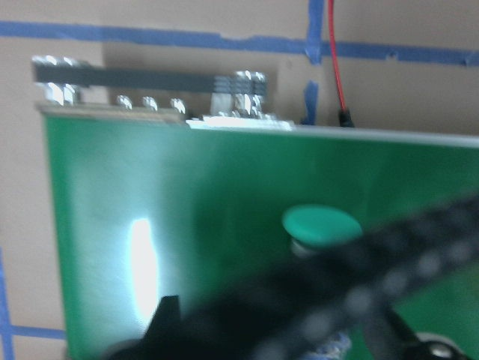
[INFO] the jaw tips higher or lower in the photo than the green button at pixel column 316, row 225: lower
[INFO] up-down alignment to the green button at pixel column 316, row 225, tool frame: up by 1.3 in
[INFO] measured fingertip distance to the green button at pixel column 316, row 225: 1.9 in
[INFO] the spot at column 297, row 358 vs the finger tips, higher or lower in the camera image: lower
